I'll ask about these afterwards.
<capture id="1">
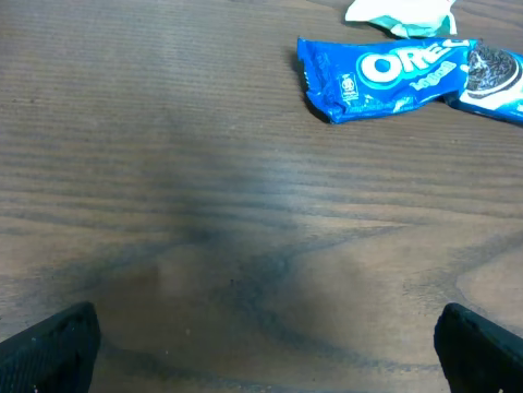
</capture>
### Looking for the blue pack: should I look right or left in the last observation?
Right

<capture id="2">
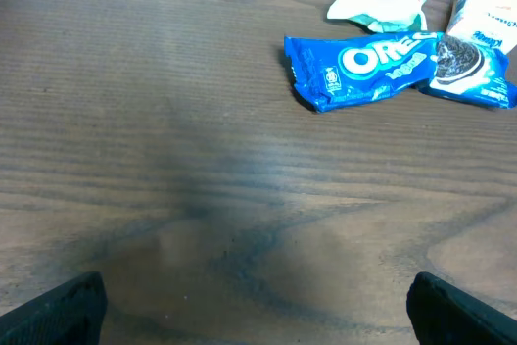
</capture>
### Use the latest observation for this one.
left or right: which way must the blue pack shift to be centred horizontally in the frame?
Left

